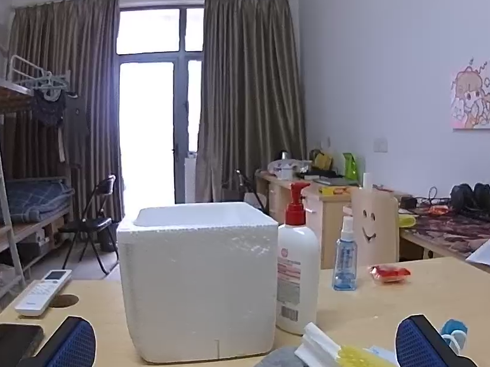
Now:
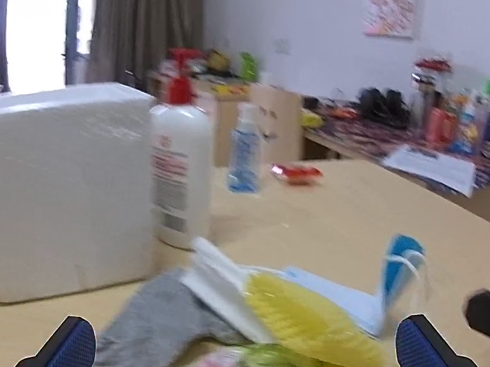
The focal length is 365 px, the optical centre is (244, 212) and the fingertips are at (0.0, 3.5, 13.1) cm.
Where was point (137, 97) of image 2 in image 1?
[265, 222]
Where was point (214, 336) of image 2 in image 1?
out of view
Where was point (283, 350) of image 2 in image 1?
out of view
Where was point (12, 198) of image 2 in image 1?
[173, 289]
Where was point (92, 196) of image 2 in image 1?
[232, 292]
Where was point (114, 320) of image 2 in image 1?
out of view
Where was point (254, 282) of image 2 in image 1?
[343, 350]
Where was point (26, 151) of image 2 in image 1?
[186, 257]
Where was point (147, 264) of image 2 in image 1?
[269, 343]
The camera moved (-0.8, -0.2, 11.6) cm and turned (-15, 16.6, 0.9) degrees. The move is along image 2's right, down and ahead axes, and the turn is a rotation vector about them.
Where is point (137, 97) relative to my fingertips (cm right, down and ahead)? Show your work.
In image 1: (265, 222)
Lens distortion: too large to triangulate
Depth by eye: about 25.2 cm
Right of the camera: about -7.9 cm
Down from the camera: about -8.5 cm
From the fingertips = (right, down, depth) - fingertips = (-7.9, -8.5, 25.2) - (0.0, 3.5, 13.1) = (-7.9, -12.0, 12.1) cm
Between the fingers? no
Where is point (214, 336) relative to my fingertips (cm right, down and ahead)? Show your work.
In image 1: out of view, so can't triangulate
Depth by eye: about 25.1 cm
Right of the camera: about -2.2 cm
Down from the camera: about 8.8 cm
From the fingertips = (right, down, depth) - fingertips = (-2.2, 8.8, 25.1) - (0.0, 3.5, 13.1) = (-2.2, 5.3, 12.0) cm
Between the fingers? no
